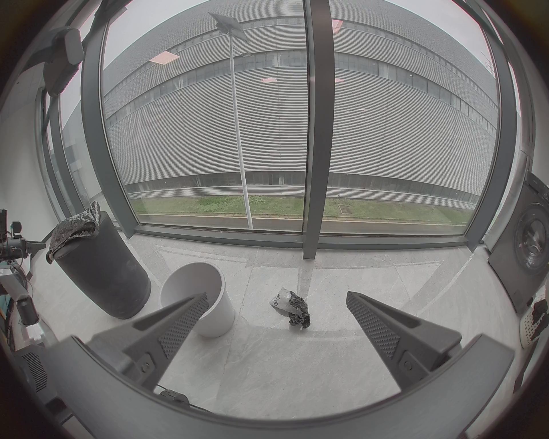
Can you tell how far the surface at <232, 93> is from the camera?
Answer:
509 mm.
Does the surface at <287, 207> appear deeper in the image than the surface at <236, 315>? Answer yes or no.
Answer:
Yes.
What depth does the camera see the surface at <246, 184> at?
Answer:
753 mm.
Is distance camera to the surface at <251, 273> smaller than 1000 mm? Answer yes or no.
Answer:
Yes.
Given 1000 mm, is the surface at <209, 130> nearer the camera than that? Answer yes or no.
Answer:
Yes.
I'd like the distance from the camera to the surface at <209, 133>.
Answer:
615 mm.
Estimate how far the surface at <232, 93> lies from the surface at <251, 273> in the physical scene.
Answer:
845 mm.
